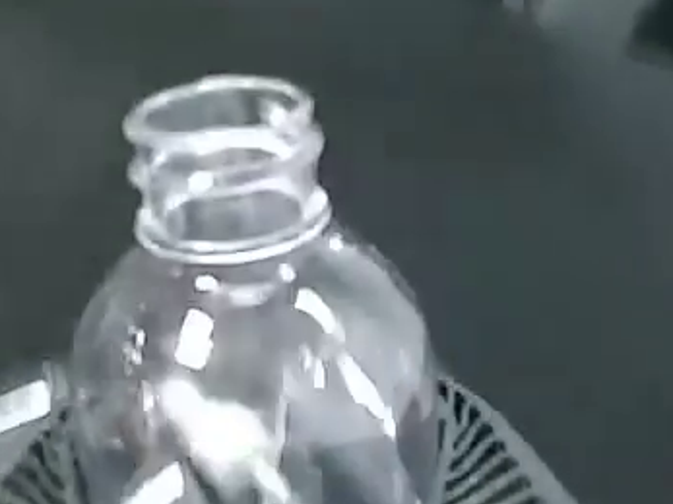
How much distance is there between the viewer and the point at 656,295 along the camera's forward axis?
0.34 m

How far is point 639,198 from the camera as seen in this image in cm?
38.0

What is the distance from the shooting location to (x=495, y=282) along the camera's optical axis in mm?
331

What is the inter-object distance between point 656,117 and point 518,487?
34.2 centimetres

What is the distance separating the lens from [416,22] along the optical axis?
0.45 metres

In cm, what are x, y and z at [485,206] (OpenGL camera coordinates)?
(6.1, 1.9, -35.9)

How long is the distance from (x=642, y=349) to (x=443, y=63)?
0.17 m

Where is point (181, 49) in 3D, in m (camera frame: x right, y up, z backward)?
(-0.072, 0.094, -0.406)

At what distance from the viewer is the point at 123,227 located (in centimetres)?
32.6

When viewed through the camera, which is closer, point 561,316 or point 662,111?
point 561,316

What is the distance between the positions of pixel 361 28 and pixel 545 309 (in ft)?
0.61

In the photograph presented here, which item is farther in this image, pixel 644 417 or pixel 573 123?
pixel 573 123

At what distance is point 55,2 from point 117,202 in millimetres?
144

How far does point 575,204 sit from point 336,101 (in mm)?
113

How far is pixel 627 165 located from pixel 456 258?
11.0 cm

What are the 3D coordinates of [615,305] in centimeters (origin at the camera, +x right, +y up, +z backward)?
(10.5, -2.0, -33.5)

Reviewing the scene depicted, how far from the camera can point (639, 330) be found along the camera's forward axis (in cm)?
32.9

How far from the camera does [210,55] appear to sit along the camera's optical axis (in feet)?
1.33

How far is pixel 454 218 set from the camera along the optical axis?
0.35 metres

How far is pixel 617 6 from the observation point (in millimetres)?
697
